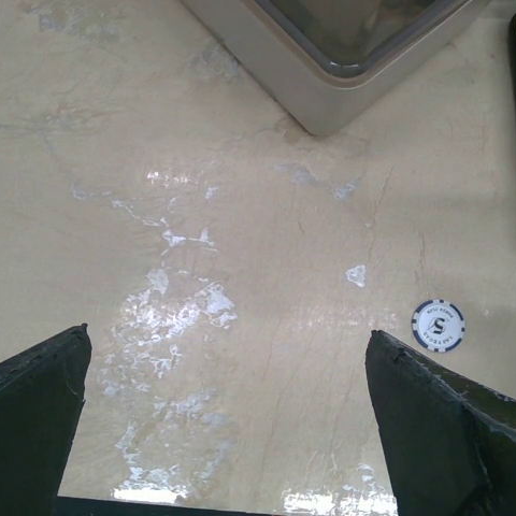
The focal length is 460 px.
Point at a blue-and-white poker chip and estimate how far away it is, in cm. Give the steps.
Location: (438, 321)
Edges: (438, 299), (438, 352)
Apparent size = 352 − 299 = 53 px
True size ≈ 4.0 cm
Distance from the camera = focal length × true size / apparent size = 460 × 4.0 / 53 = 34.7 cm
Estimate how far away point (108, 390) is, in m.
0.346
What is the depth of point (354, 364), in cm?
34.9
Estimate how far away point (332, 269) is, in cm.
36.2
